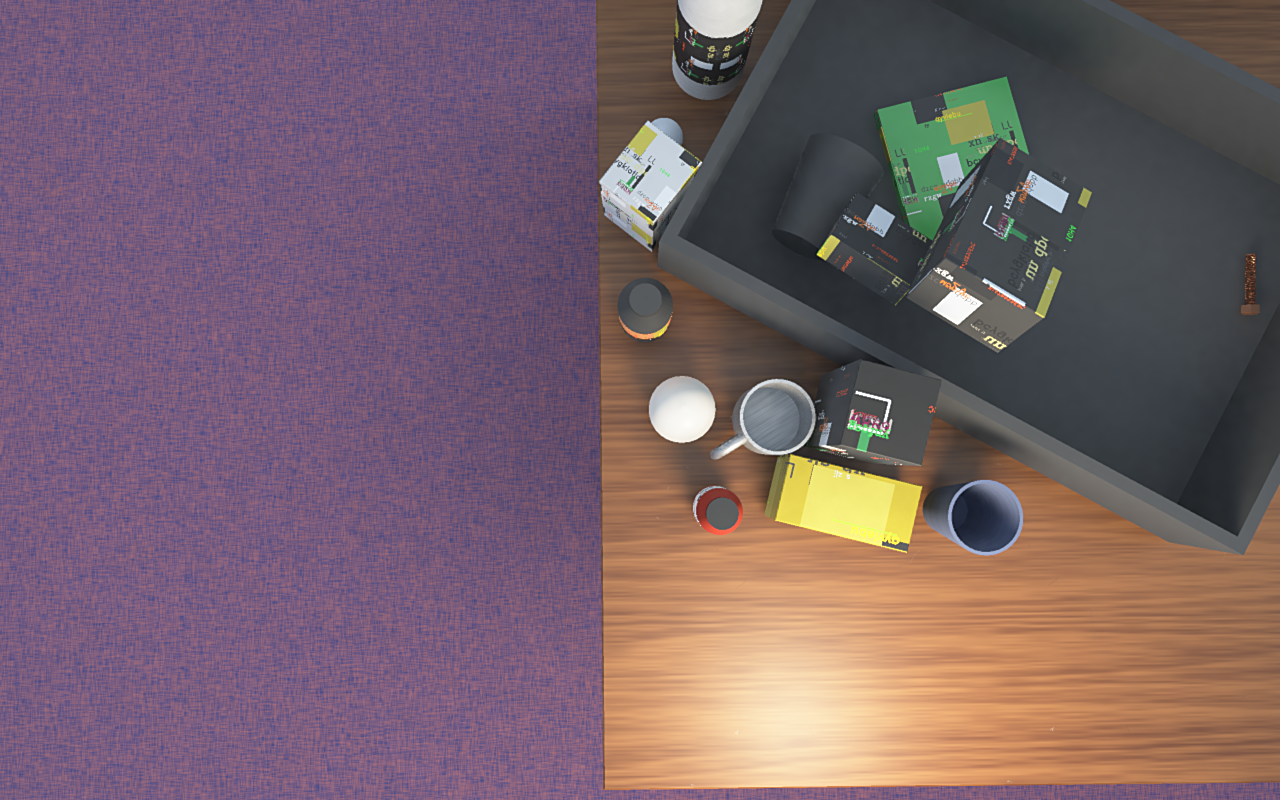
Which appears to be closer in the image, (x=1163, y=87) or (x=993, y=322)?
(x=993, y=322)

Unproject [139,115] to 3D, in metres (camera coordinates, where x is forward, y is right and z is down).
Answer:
(1.784, -0.952, -0.541)

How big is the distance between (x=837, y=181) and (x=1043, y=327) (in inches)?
10.85

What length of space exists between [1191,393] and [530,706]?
4.001 feet

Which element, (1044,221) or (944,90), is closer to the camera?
(1044,221)

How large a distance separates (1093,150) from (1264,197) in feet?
0.606

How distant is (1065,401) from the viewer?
3.186 ft

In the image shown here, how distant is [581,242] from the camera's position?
5.807ft

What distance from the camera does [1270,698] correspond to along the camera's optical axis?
0.957 m

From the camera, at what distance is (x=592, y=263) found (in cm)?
176.8

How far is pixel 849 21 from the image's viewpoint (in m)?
0.993

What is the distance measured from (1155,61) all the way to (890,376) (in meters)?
0.428

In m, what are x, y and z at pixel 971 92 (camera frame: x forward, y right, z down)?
(0.976, 0.345, -0.320)

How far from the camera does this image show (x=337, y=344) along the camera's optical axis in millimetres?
1760

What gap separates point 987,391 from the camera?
3.188ft

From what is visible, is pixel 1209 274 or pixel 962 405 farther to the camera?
pixel 1209 274

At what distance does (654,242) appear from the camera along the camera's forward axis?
95.1cm
